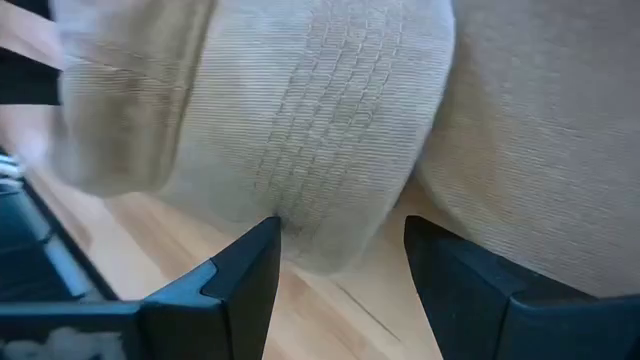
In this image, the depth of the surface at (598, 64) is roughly 8 cm.
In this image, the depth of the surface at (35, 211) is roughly 33 cm.
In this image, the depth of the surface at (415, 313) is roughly 13 cm.
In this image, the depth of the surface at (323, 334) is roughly 15 cm.
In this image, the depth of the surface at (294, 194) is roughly 11 cm.
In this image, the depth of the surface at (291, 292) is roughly 16 cm.
